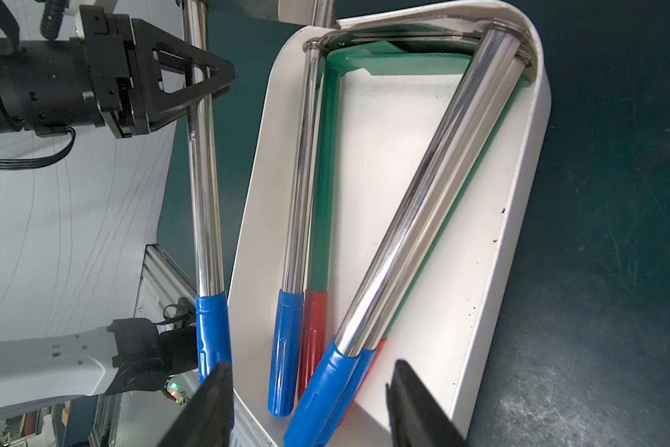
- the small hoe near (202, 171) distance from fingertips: 19.8 centimetres
